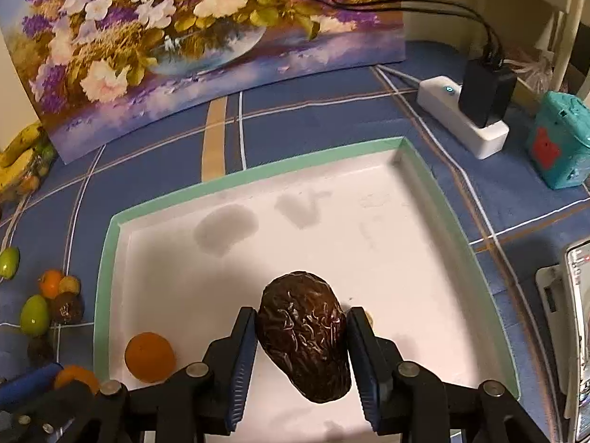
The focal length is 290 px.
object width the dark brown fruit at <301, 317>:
1.3in
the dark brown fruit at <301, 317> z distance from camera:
4.1in
